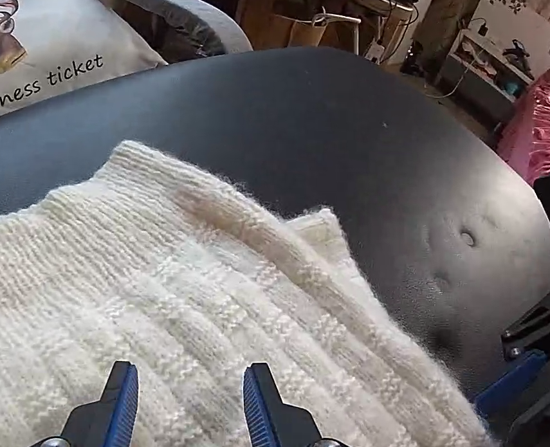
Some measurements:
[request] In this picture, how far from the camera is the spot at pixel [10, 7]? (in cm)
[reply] 46.7 centimeters.
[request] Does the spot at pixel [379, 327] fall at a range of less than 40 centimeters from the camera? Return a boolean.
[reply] True
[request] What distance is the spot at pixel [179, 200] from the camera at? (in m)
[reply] 0.196 meters.
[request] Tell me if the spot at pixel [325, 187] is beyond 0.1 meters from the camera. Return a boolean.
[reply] True
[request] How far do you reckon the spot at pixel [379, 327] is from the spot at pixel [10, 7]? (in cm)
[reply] 68.0 centimeters.
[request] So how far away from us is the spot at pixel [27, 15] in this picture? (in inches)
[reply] 18.6 inches.
